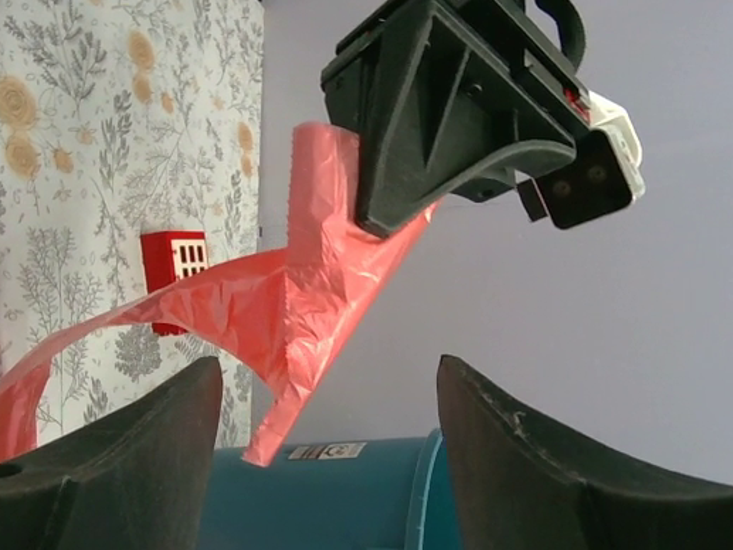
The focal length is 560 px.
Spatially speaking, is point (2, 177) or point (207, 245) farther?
point (207, 245)

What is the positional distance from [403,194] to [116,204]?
1.320 ft

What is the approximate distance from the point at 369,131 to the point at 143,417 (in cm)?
12.5

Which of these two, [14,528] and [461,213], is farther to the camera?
[461,213]

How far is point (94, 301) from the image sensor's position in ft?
1.517

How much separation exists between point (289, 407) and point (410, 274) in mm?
545

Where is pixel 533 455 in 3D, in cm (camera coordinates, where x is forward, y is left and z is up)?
(8.3, -2.5, -2.7)

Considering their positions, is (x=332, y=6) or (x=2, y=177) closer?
(x=2, y=177)

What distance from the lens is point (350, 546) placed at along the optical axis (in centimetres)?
35.8

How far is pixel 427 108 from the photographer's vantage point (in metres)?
0.200

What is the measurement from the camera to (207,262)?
575 mm

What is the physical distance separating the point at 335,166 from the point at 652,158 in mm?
569

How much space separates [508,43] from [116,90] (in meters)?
0.427

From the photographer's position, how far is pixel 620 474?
0.241ft

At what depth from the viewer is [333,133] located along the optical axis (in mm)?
178

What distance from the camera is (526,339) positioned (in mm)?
626

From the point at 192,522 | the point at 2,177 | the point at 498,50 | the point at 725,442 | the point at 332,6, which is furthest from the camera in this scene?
the point at 332,6

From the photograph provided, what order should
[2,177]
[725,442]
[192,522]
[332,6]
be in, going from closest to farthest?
1. [192,522]
2. [2,177]
3. [725,442]
4. [332,6]

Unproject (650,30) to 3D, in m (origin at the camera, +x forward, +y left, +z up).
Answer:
(0.667, -0.326, 0.282)

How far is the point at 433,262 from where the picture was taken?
678 millimetres

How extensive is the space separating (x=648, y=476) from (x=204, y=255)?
53.9 centimetres

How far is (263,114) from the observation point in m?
0.803

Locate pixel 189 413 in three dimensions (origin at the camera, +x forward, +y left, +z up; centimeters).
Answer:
(11.3, 3.7, -2.9)
